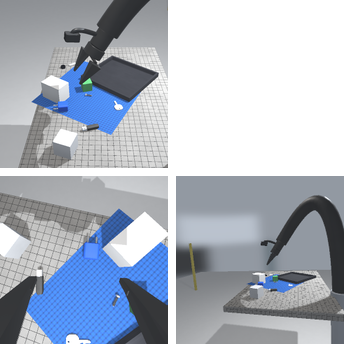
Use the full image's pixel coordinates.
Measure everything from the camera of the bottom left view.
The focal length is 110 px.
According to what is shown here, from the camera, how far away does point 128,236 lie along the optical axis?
203 millimetres

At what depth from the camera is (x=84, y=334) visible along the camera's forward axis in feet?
0.828

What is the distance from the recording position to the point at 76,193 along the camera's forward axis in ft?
3.684

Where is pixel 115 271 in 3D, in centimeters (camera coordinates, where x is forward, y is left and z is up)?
(26.4, -6.8, -2.3)

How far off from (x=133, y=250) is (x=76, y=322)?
0.619 ft

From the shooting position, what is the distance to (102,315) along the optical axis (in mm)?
256

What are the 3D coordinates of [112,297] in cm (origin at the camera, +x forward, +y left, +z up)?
(26.0, -5.9, -7.9)

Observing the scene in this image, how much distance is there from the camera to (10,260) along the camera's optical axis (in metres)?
0.259

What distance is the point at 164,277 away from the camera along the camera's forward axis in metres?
0.266

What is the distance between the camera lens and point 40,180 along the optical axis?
112.4 cm

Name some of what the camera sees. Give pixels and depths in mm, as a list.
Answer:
- block (135, 241): 203 mm
- cube (7, 241): 209 mm
- key (74, 341): 248 mm
- bolt (115, 300): 254 mm
- plug (91, 249): 241 mm

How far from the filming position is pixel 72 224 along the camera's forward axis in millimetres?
270
